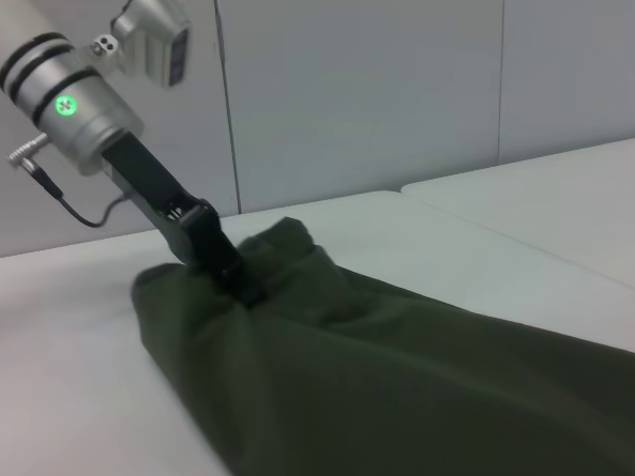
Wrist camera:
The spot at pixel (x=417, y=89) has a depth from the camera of 84.7 centimetres.
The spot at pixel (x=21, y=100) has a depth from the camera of 45.2 centimetres.
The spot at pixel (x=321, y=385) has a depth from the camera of 39.8 centimetres.
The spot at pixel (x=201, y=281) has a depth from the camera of 49.5 centimetres.
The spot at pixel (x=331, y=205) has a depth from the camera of 79.8 centimetres.
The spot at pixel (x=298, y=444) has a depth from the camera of 35.0 centimetres.
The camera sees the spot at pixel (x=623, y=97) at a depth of 99.8 centimetres.
